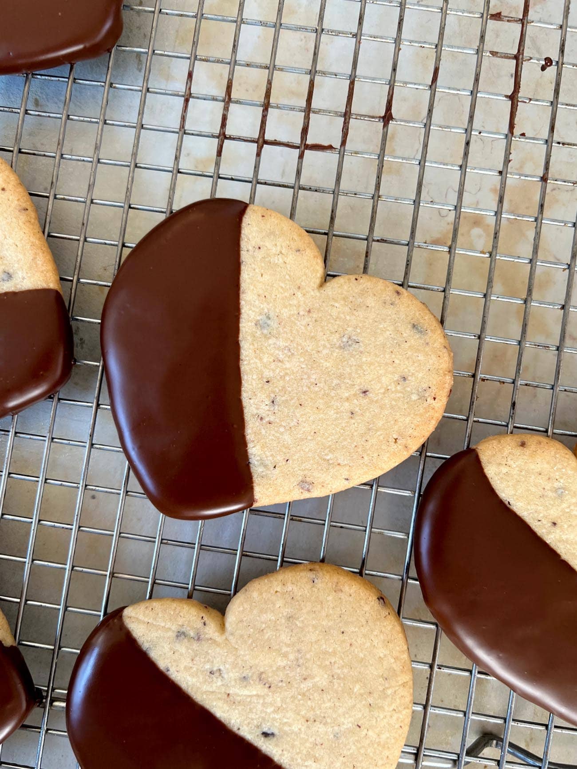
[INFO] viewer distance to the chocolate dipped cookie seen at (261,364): 22.4 centimeters
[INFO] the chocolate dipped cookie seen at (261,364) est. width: 7.6 centimeters
